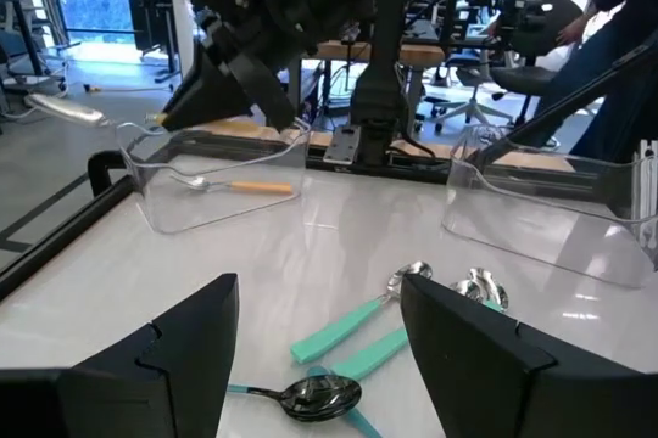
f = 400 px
If someone said the camera shows the blue handle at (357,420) on the gripper's left, would you agree or disagree?
1: agree 2: disagree
2
Nudging the blue handle sideways with fingers on its left side in the camera's view: away from the gripper or toward the gripper?
1: away from the gripper 2: toward the gripper
1
